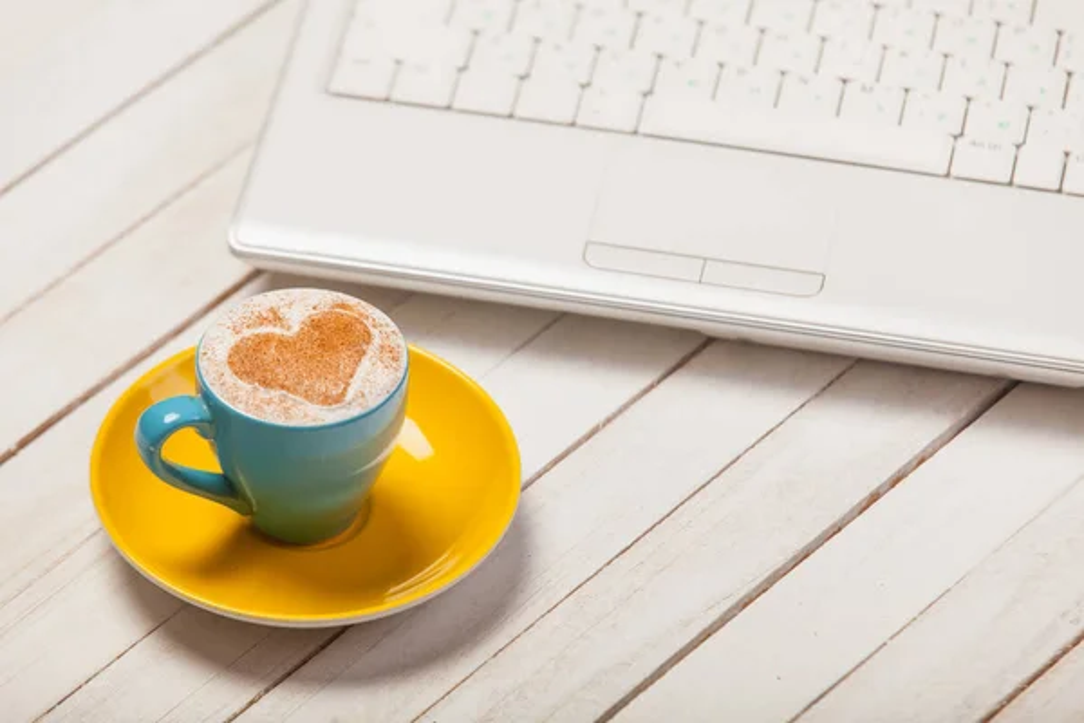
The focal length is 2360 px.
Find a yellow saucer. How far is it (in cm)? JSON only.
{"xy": [347, 568], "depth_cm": 68.6}
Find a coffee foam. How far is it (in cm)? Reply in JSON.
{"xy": [300, 369], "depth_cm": 65.0}
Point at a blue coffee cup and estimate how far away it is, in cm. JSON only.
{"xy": [277, 461], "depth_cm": 64.9}
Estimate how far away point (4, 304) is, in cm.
77.1
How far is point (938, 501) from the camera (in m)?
0.72
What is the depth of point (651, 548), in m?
0.71
